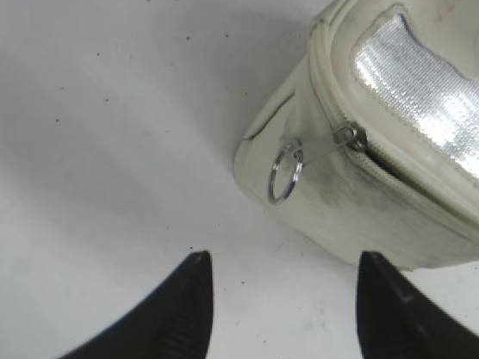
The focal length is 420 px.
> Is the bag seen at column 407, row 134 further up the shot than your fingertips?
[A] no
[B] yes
[B] yes
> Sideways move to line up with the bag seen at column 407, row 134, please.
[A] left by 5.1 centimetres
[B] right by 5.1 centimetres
[B] right by 5.1 centimetres
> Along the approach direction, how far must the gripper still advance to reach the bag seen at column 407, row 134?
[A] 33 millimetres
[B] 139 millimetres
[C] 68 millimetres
[C] 68 millimetres
